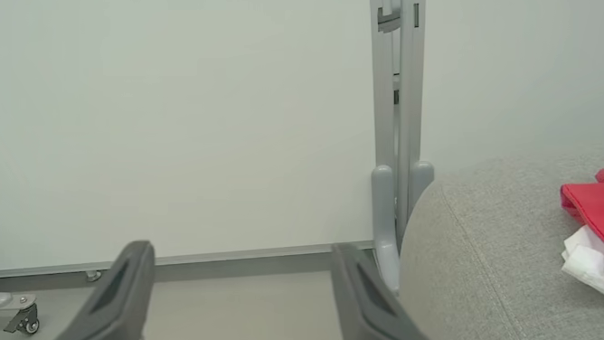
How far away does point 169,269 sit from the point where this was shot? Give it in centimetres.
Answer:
Approx. 100.4 cm
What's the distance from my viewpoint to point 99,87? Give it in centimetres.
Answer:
Approx. 77.8 cm
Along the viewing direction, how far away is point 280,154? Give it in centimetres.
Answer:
Approx. 83.7 cm
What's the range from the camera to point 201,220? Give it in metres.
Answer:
Approx. 0.886 m
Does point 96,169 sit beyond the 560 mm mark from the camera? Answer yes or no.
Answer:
Yes
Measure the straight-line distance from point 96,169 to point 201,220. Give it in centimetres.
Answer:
Approx. 23.5 cm
